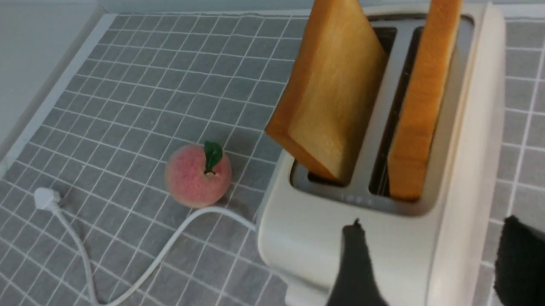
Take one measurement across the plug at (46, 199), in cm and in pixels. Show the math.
Real size ≈ 3.3 cm
Opposite edges: (45, 209), (48, 188)
Size in pixels = √((48 - 45)² + (209 - 188)²) = 21 px
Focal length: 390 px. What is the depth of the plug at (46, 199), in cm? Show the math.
Depth = focal length · real size / size in pixels = 390 · 3.3 / 21 = 61.3 cm
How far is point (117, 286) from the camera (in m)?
0.493
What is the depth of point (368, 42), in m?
0.271
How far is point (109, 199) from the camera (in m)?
0.581
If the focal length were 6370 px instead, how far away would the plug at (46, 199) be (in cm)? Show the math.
Depth = focal length · real size / size in pixels = 6370 · 3.3 / 21 = 1001.0 cm
